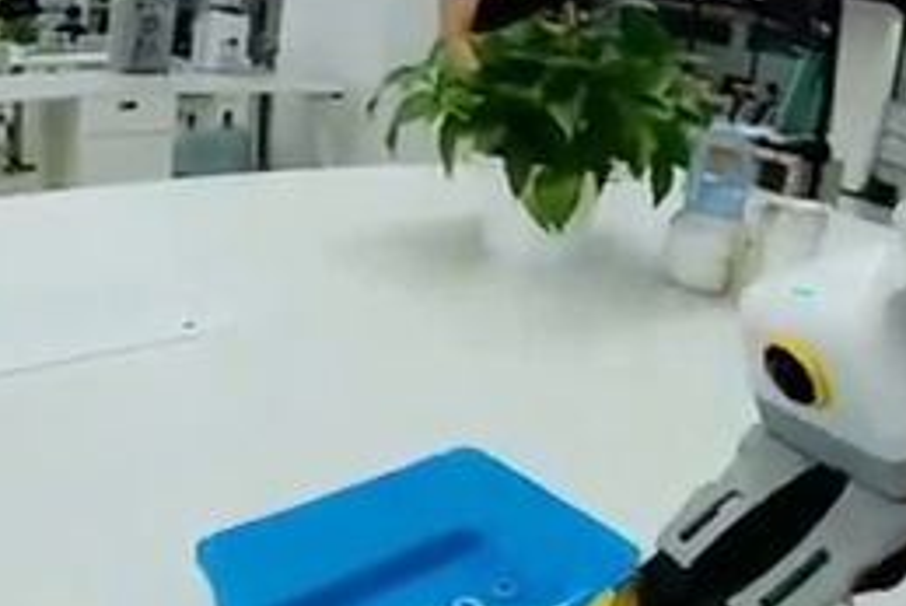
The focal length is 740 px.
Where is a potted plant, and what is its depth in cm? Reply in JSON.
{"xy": [578, 103], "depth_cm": 76.3}
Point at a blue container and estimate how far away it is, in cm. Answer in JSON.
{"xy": [407, 604], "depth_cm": 34.1}
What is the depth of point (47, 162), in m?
2.83
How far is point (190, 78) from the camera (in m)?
2.75
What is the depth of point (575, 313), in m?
0.77
